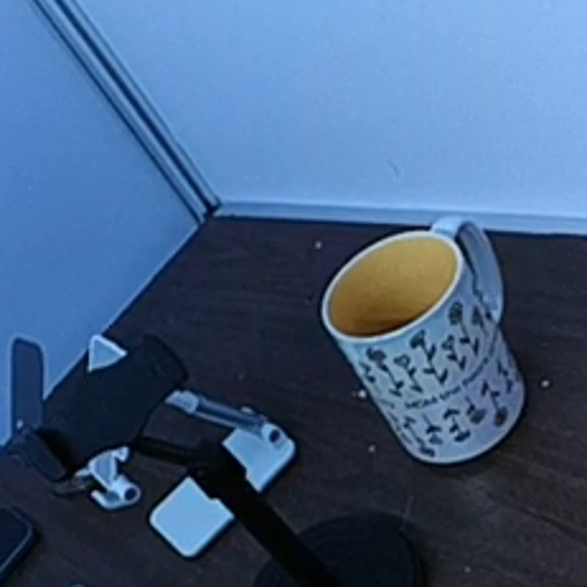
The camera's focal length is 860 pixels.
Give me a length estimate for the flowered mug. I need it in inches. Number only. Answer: 5.7
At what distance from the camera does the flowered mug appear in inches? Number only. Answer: 17.5
